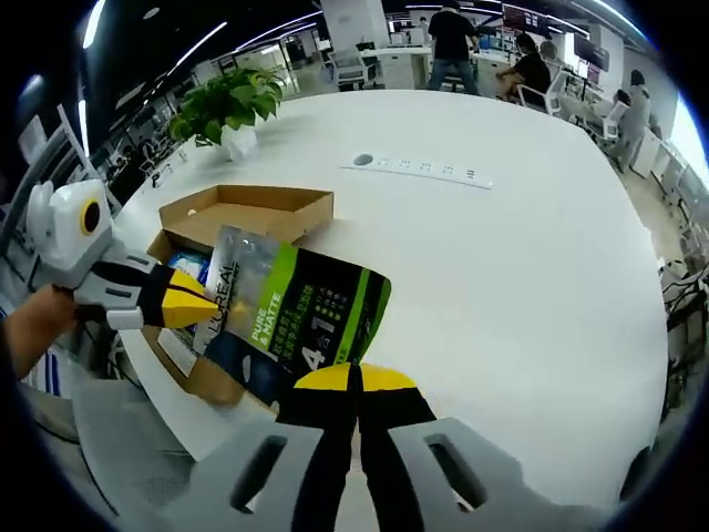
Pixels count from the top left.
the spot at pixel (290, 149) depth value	56 cm
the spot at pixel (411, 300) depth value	26 cm
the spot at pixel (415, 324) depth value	24 cm
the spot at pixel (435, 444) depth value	5 cm
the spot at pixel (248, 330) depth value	15 cm
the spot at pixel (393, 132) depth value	50 cm
